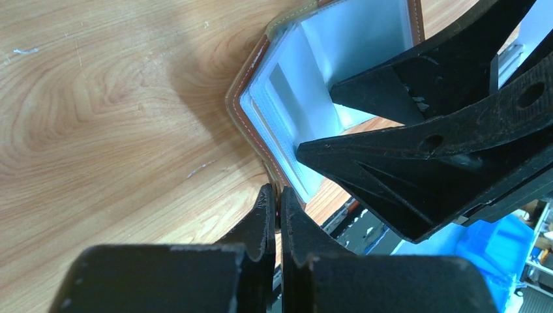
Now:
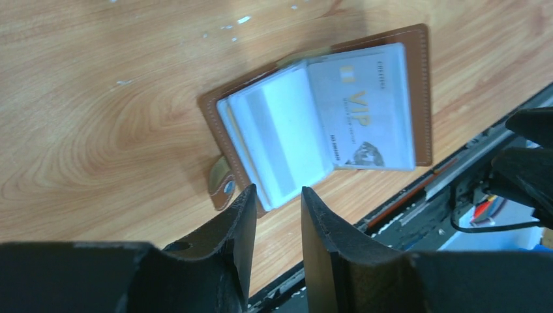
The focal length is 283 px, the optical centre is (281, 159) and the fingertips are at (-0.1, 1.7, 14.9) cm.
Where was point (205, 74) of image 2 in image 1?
[150, 41]
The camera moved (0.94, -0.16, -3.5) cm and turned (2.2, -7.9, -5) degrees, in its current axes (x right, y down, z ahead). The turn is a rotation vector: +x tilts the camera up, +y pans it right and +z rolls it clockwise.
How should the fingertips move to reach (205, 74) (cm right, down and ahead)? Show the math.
Match in image 1: (150, 41)
Lens distortion: small
With the camera's turn undone = (150, 41) rotated by (-2.2, 7.9, 5) degrees = (206, 50)
Disparity in y = 50 - 74 = -24 px
Pixels from centre = 50 - 159 = -109 px
Depth = (focal length × move down - pixels from centre × move ahead) / disparity = (283 × (-0.16) - (-109) × (-3.5)) / (-24) = (-45.28 - 381.5) / (-24) = -426.78 / (-24) = 17.8 cm
Right of the camera = (x - centre x) × depth / focal length = (205 - 281) × 17.8 / 283 = -4.8 cm
Down from the camera = (y - centre y) × depth / focal length = (74 - 159) × 17.8 / 283 = -5.3 cm
From the fingertips = (right, down, depth) - fingertips = (-4.8, -5.3, 17.8) - (-0.1, 1.7, 14.9) = (-4.7, -7.0, 2.9) cm
Between the fingers? no
